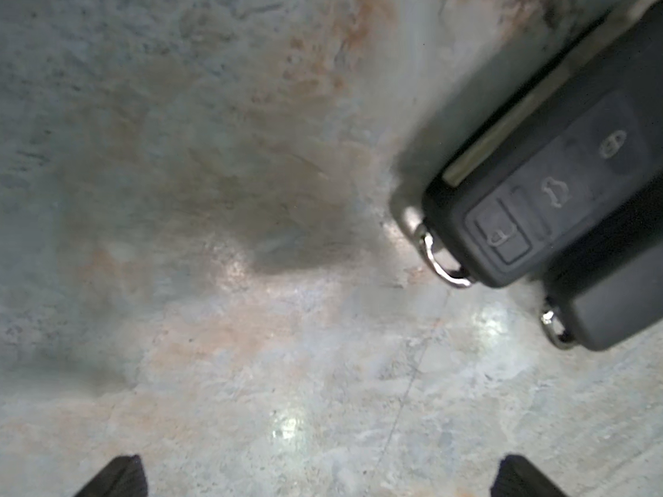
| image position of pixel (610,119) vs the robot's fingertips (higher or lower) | Higher. |
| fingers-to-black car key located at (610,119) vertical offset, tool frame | 7.4 cm up. |
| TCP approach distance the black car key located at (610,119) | 2.1 cm. |
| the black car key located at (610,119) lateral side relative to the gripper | Right. |
